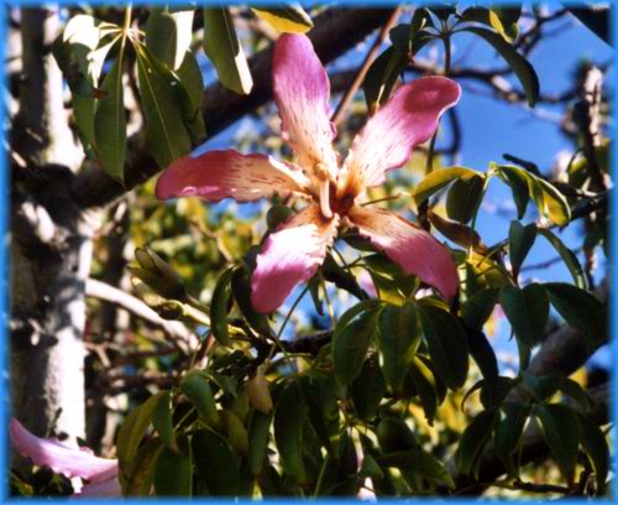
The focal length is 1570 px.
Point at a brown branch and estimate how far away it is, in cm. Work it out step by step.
Location: (236, 105)
Opposite edges: (78, 202), (389, 9)
Span in pixels = sqrt((389 - 78)**2 + (202 - 9)**2) = 366 px
Actual span ~ 24.3 cm
Distance = focal length * actual span / span in pixels = 1570 * 24.3 / 366 = 104.2 cm
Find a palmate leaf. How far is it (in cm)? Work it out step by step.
Location: (84, 66)
Opposite edges: (84, 146), (85, 15)
Span in pixels = sqrt((85 - 84)**2 + (146 - 15)**2) = 131 px
Actual span ~ 6.3 cm
Distance = focal length * actual span / span in pixels = 1570 * 6.3 / 131 = 75.5 cm
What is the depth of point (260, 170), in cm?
72.4
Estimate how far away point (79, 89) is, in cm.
75.3
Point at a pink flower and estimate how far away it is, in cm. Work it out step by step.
Location: (325, 176)
Opposite edges: (157, 196), (434, 131)
Span in pixels = sqrt((434 - 157)**2 + (196 - 131)**2) = 285 px
Actual span ~ 12.9 cm
Distance = focal length * actual span / span in pixels = 1570 * 12.9 / 285 = 71.1 cm
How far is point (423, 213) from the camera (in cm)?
75.9
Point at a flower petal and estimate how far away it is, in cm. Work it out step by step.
Location: (229, 177)
Opposite edges: (158, 178), (304, 177)
Span in pixels = sqrt((304 - 158)**2 + (178 - 177)**2) = 146 px
Actual span ~ 6.6 cm
Distance = focal length * actual span / span in pixels = 1570 * 6.6 / 146 = 71.0 cm
